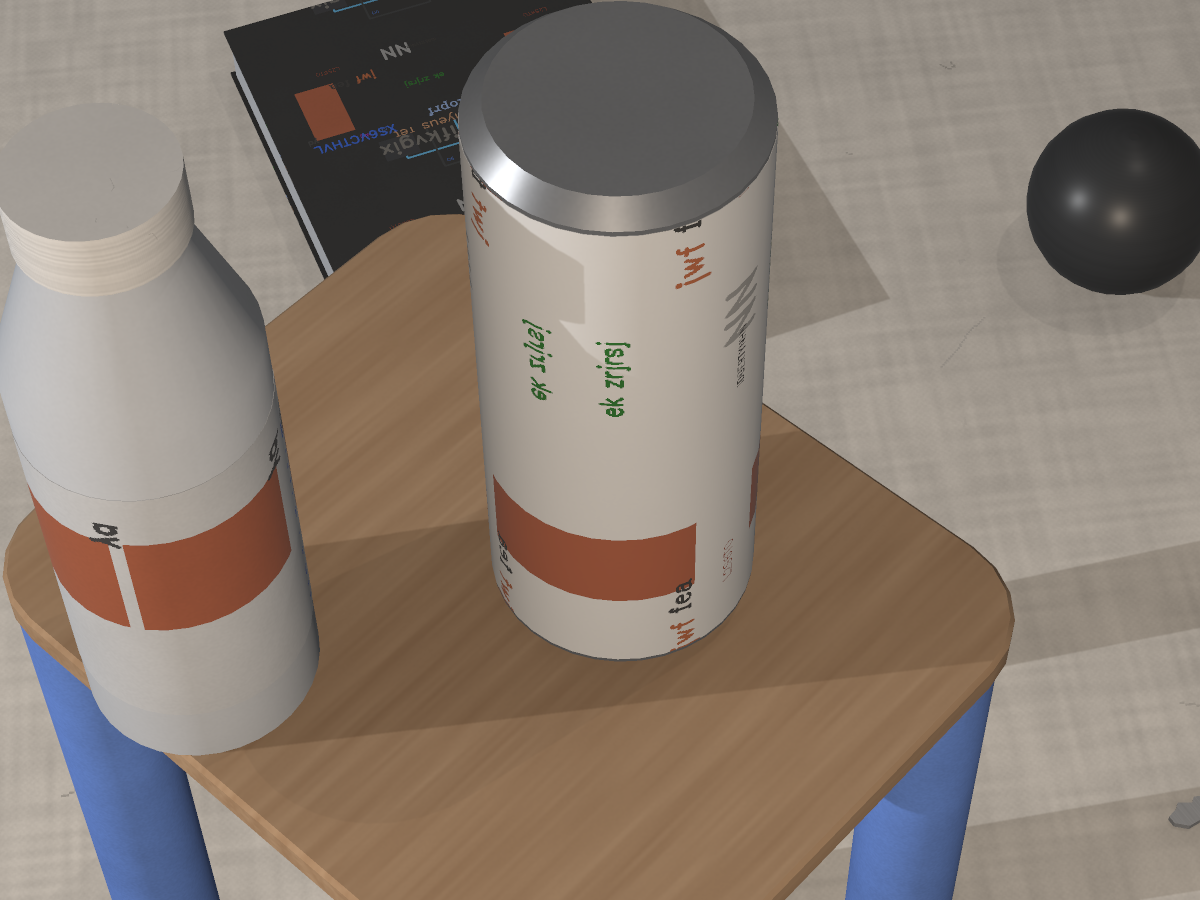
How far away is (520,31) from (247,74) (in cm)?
45.6

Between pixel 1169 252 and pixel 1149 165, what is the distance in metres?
0.03

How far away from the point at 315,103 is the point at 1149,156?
0.27 meters

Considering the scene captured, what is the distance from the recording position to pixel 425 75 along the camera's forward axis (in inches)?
34.95

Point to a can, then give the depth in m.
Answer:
(620, 319), 0.443 m

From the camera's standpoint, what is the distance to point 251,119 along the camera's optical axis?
0.90m

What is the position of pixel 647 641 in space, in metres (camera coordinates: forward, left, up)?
(0.521, -0.009, -0.037)

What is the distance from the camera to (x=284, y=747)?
0.52 m

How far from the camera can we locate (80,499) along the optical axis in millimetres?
455

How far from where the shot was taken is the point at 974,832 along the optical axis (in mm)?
735

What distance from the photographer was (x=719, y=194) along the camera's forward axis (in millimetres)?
430

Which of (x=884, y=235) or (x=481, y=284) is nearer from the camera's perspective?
(x=481, y=284)

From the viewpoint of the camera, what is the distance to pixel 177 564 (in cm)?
46.9

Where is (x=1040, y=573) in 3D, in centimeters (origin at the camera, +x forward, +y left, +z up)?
(78.8, -13.0, -3.6)

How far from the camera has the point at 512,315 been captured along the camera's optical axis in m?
0.45

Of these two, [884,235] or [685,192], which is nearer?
[685,192]

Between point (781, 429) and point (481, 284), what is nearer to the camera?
point (481, 284)

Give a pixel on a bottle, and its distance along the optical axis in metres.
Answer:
[151, 437], 0.441 metres

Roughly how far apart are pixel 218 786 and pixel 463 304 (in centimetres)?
12.9
